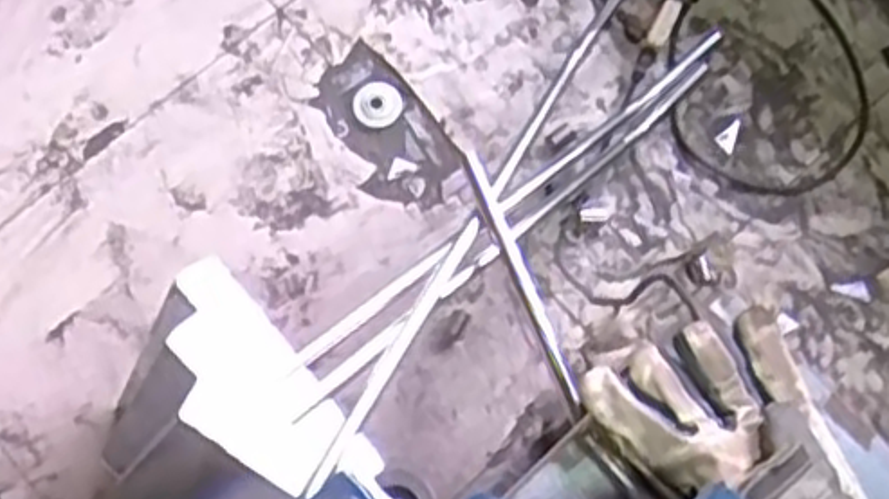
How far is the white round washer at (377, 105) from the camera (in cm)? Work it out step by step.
Edge pixels: (351, 105), (404, 105)
True span ≈ 6.7 cm
Span in the image = 404 − 351 = 53 px
Focal length ≈ 1100 px
Distance from the camera = focal length × true span / span in the image = 1100 × 6.7 / 53 = 139.1 cm
